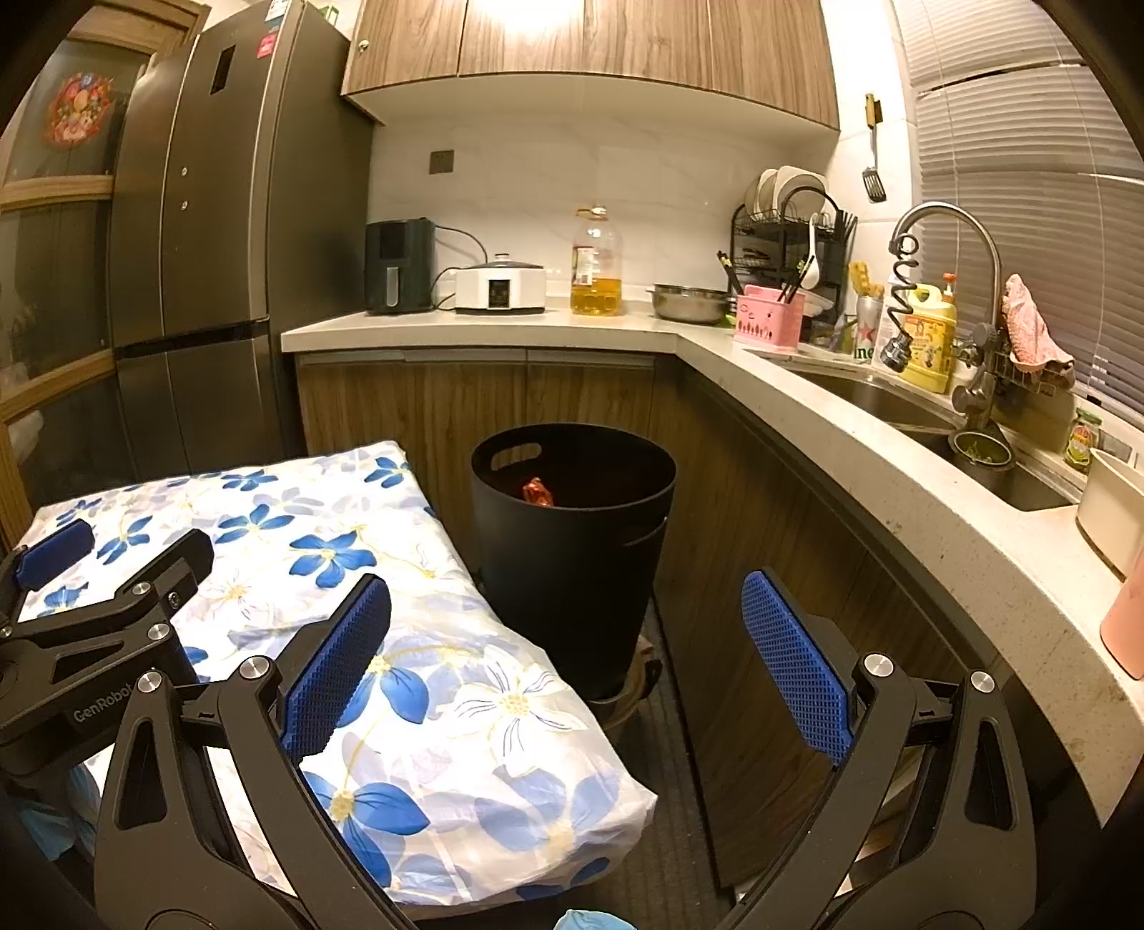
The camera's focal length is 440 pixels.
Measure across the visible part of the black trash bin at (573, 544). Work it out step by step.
True size ≈ 19.3 cm
Edge pixels: (477, 534), (654, 577)
Apparent size = √((654 − 477)² + (577 − 534)²) = 182 px
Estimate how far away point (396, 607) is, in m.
0.335
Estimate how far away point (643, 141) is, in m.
1.214
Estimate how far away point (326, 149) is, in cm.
88.8
